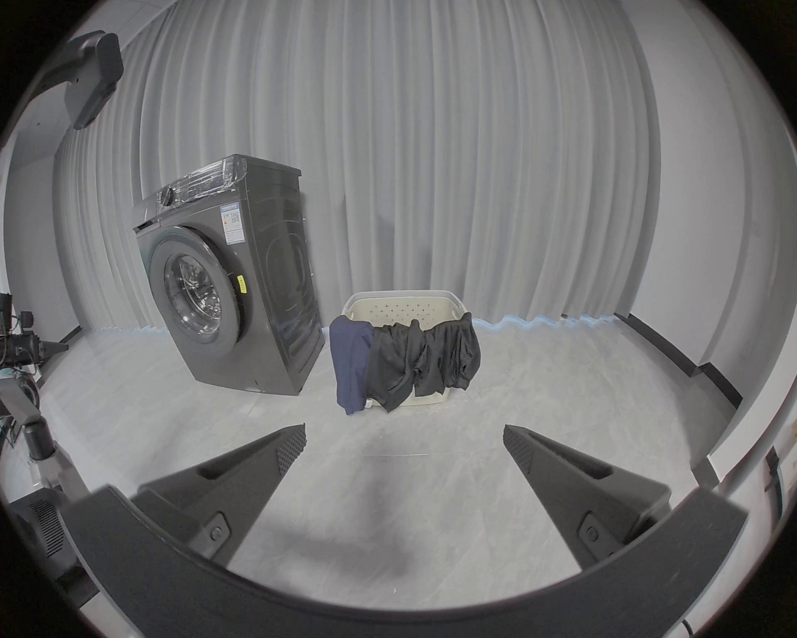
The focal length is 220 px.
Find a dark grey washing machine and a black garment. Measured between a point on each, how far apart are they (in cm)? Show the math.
Dark grey washing machine: at (220, 236), depth ≈ 48.0 cm
Black garment: at (441, 357), depth ≈ 58.8 cm
Difference across the image ≈ 71.0 cm
Depth difference = 58.8 - 48.0 = 10.8 cm
Distance = sqrt(difference across the image^2 + depth difference^2) = sqrt(71.0^2 + 10.8^2) = 71.8 cm
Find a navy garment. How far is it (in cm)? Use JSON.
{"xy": [350, 337], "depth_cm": 56.8}
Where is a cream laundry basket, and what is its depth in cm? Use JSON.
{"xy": [380, 309], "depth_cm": 83.1}
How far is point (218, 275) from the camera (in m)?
0.492
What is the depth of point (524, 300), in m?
1.202
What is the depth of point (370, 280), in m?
1.175
